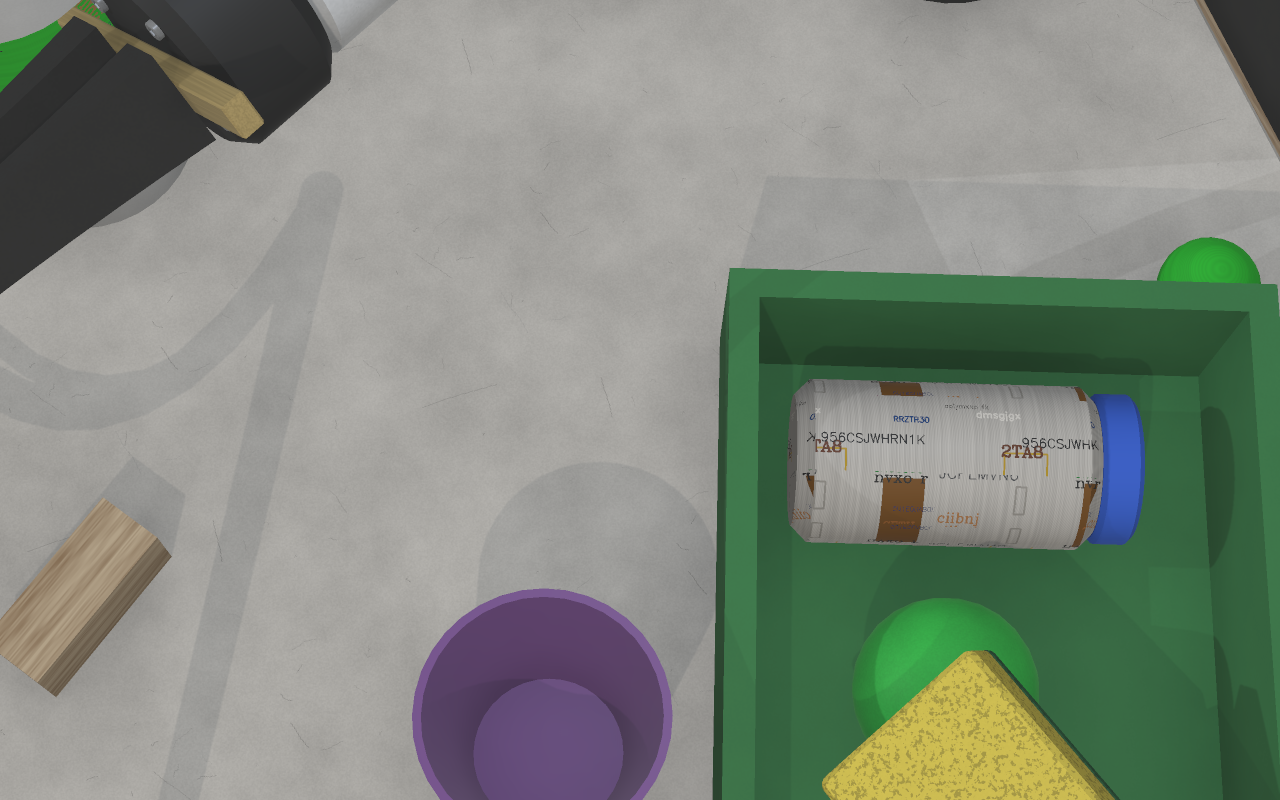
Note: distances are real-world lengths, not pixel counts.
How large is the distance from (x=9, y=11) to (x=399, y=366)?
21.6 centimetres

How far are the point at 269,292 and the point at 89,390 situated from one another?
0.08 meters

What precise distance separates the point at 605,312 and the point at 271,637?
0.599 ft

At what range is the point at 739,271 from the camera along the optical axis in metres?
0.79

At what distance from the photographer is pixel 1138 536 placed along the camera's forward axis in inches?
32.88

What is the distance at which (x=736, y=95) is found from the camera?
896 mm

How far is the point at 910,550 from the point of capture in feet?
2.73

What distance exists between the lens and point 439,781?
72.6 centimetres

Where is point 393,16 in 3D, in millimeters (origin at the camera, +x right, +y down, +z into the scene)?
(-103, -160, 906)

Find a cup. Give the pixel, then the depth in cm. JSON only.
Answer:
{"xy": [542, 703], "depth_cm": 81.0}

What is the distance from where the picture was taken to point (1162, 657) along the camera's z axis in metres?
0.82

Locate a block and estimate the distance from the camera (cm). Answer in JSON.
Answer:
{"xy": [80, 596], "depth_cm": 79.6}

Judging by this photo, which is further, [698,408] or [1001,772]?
[698,408]

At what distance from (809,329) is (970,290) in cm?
6.5

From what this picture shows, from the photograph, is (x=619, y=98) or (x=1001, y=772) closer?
(x=1001, y=772)

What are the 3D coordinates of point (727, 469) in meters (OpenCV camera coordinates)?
(0.031, 0.025, 0.766)

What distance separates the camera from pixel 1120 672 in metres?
0.82

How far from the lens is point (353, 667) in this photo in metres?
0.82

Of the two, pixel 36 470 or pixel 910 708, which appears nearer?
pixel 910 708
